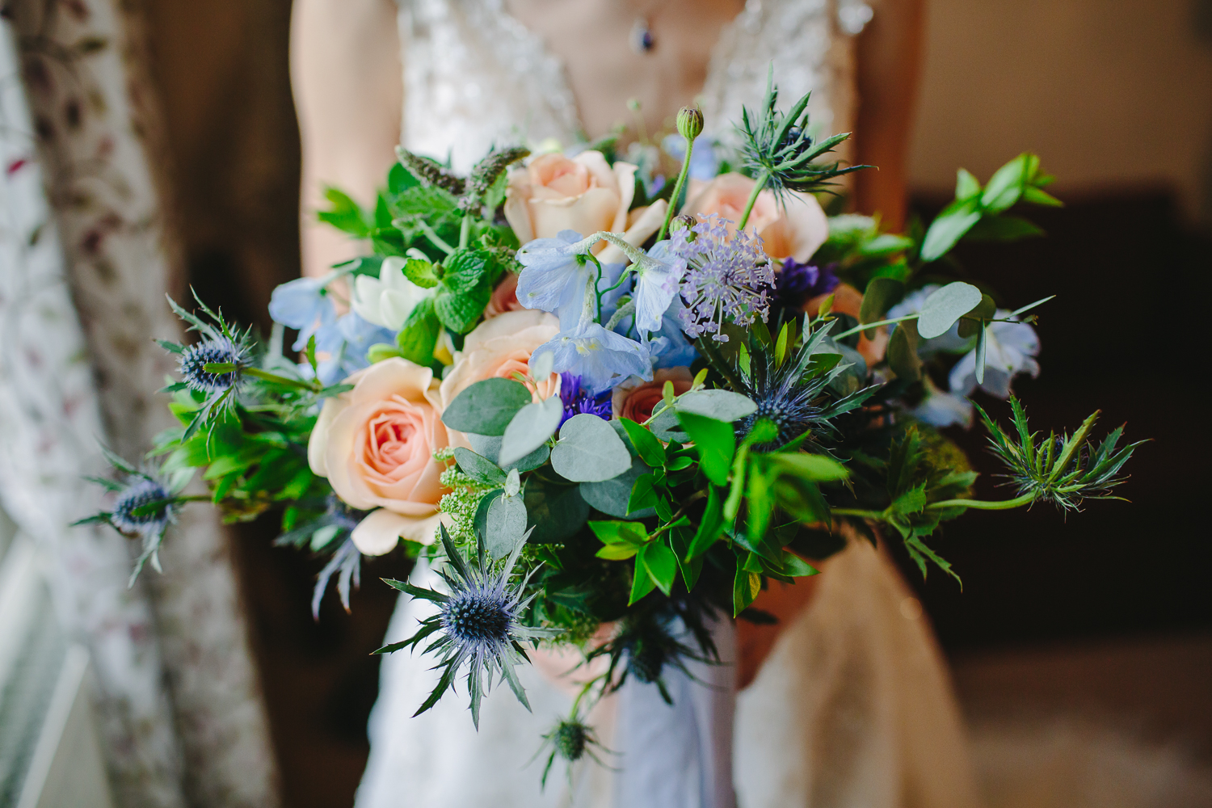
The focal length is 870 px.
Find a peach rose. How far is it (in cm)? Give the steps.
Pixel: (383, 452)
Edge pixels: (380, 363), (388, 551)
Span in the image = √((388 − 380)² + (551 − 363)²) = 188 px
Actual span ≈ 7.9 cm
Distance = focal length × actual span ÷ span in the image = 870 × 7.9 ÷ 188 = 36.6 cm
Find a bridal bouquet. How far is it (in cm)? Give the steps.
Pixel: (617, 397)
Edge pixels: (115, 461), (1032, 346)
Span in the image = √((1032 − 115)² + (461 − 346)²) = 924 px
Actual span ≈ 38.2 cm
Distance = focal length × actual span ÷ span in the image = 870 × 38.2 ÷ 924 = 36.0 cm
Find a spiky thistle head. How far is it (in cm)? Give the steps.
Pixel: (474, 623)
Edge pixels: (477, 727), (481, 536)
Span in the image = √((481 − 477)² + (727 − 536)²) = 191 px
Actual span ≈ 7.0 cm
Distance = focal length × actual span ÷ span in the image = 870 × 7.0 ÷ 191 = 31.9 cm
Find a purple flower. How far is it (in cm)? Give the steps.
Pixel: (722, 278)
Edge pixels: (713, 213), (727, 341)
Span in the image = √((727 − 713)² + (341 − 213)²) = 129 px
Actual span ≈ 4.5 cm
Distance = focal length × actual span ÷ span in the image = 870 × 4.5 ÷ 129 = 30.3 cm
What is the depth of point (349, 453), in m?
0.361
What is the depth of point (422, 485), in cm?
35.8
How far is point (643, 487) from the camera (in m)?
0.318
